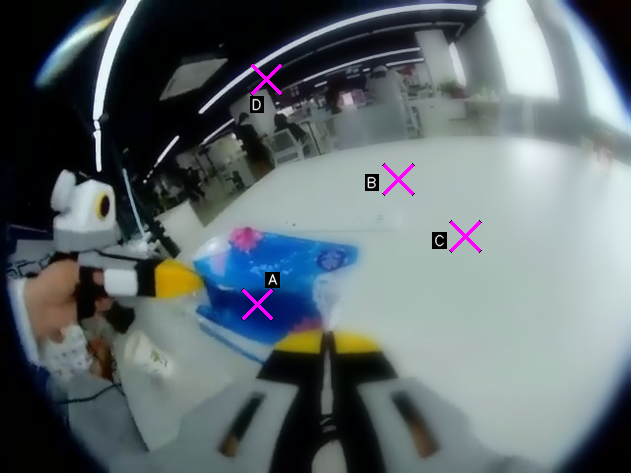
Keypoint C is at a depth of 26.9 centimeters.
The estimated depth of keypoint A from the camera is 14.2 centimeters.
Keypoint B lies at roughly 48.6 centimeters from the camera.
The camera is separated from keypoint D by 425.5 centimeters.
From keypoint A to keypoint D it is 625.0 centimeters.
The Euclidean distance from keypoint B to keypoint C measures 26.4 centimeters.
